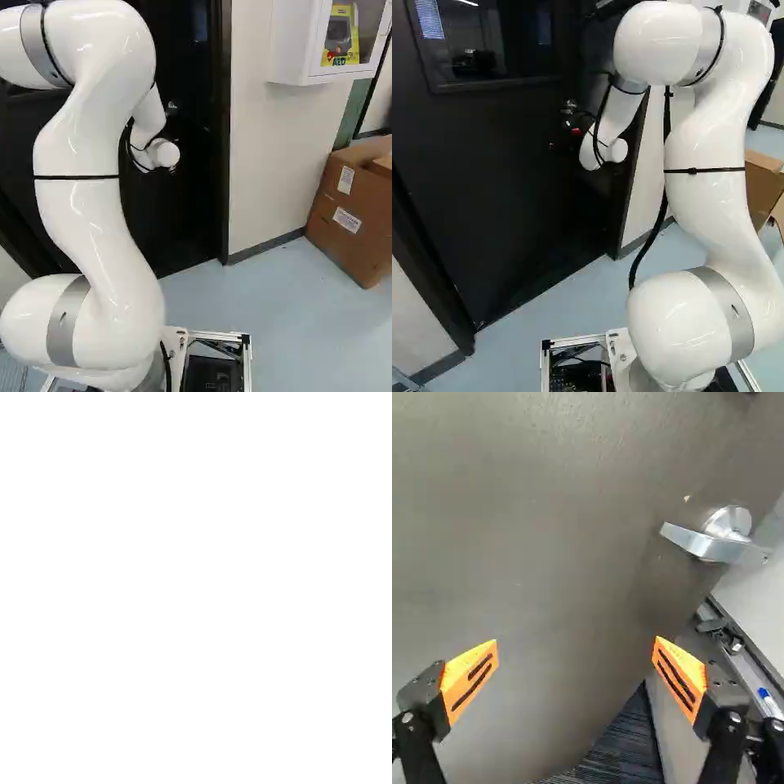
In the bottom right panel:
does the door handle near (703, 543) exceed 10 cm in distance from the camera
True or false? True.
What distance separates the spot at pixel (659, 651) from the camera (cm)? Answer in a sentence. Relative to the camera, the spot at pixel (659, 651) sits at a depth of 17.6 cm.
What's the z-distance of the spot at pixel (605, 686) from the camera (cm)? Answer in a sentence. The depth of the spot at pixel (605, 686) is 47.3 cm.
Find the difference in distance from the camera, the spot at pixel (647, 512) versus the spot at pixel (745, 718). Use cm. Answer in a sentence. Relative to the spot at pixel (745, 718), the spot at pixel (647, 512) is further back by 13.8 cm.
Depth-wise, which is further back, the spot at pixel (478, 394) or the spot at pixel (568, 401)? Answer in a sentence. As for the spot at pixel (478, 394) and the spot at pixel (568, 401), the farther away is the spot at pixel (568, 401).
Given 33 cm, is the spot at pixel (672, 650) nearer the camera than that? True or false? True.
how far apart the door handle near (703, 543) and the spot at pixel (605, 686)
Use cm. Answer in a sentence. The door handle near (703, 543) and the spot at pixel (605, 686) sit about 37.0 cm from each other.
